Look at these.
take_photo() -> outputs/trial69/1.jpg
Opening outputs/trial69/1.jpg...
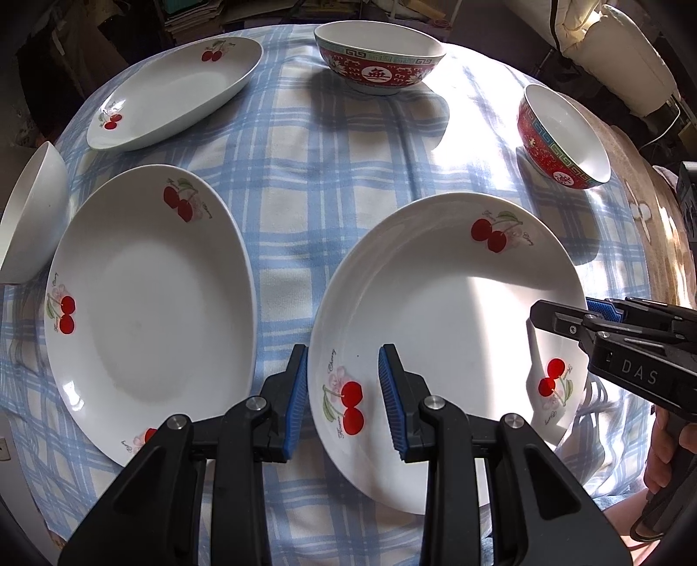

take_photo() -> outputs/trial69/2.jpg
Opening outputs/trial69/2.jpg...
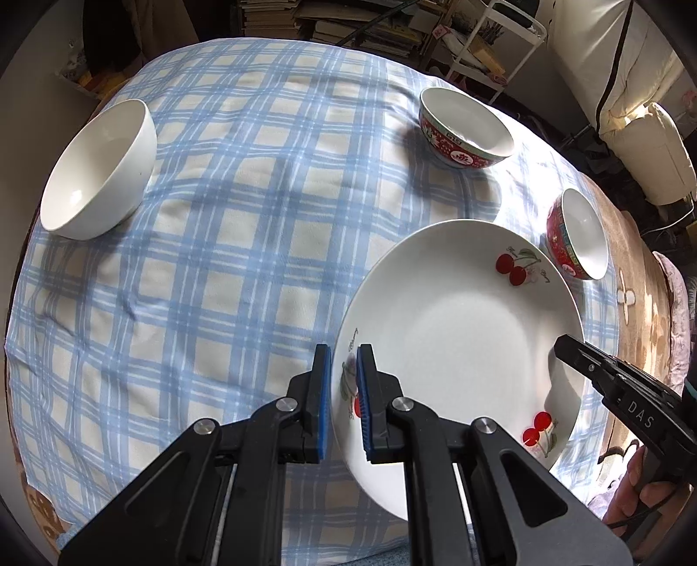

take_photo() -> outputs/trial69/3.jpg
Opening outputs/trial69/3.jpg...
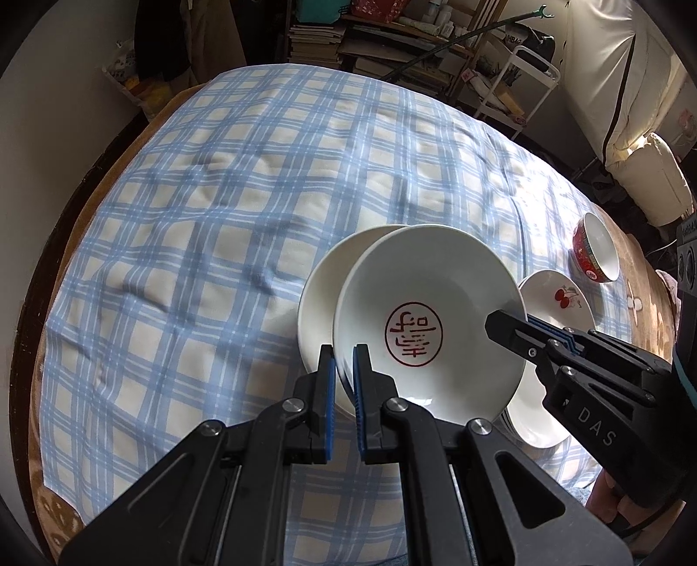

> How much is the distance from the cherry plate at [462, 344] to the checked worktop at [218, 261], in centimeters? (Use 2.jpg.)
In the real scene, the cherry plate at [462, 344] and the checked worktop at [218, 261] are separated by 17.6 cm, point to point.
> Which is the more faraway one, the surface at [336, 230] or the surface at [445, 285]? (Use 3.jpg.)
Between the surface at [445, 285] and the surface at [336, 230], the one that lies farther from the camera is the surface at [336, 230].
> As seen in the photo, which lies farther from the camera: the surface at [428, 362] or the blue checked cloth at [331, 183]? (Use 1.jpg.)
For the surface at [428, 362] versus the blue checked cloth at [331, 183], the deeper object is the blue checked cloth at [331, 183].
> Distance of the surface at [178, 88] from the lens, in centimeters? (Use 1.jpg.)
The distance between the lens and the surface at [178, 88] is 18.2 cm.
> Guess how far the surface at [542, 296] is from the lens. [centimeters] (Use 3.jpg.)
The camera is separated from the surface at [542, 296] by 23.8 cm.
